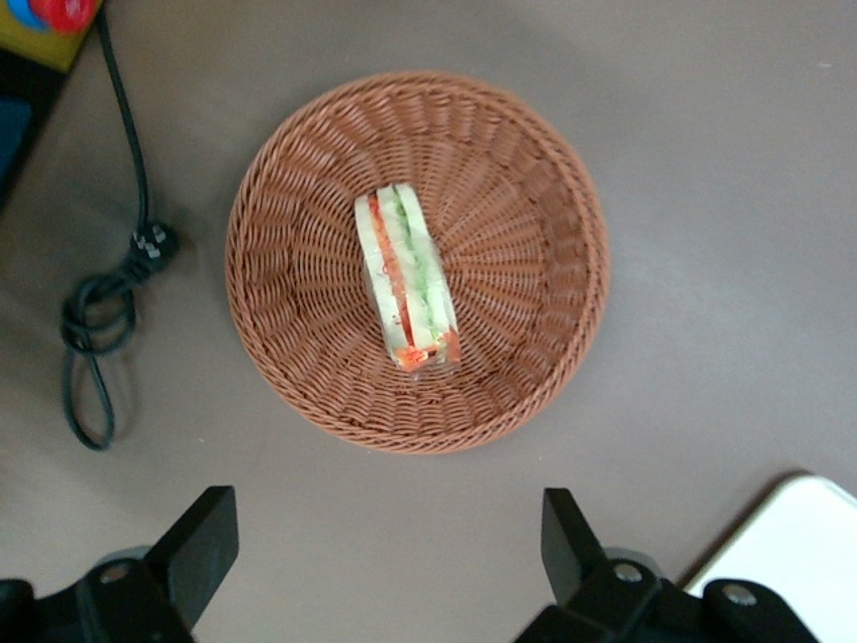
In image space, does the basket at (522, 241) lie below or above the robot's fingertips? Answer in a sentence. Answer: The basket at (522, 241) appears above the robot's fingertips in the photo.
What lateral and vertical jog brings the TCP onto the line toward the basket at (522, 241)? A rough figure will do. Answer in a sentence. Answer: Jog 9 cm to the right and 8 cm up.
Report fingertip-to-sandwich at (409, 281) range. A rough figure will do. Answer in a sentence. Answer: It's 21 cm.
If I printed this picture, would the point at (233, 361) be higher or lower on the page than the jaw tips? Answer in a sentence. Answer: The point at (233, 361) is higher in the picture.
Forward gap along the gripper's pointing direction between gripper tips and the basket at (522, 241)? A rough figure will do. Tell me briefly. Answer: Approx. 28 cm.
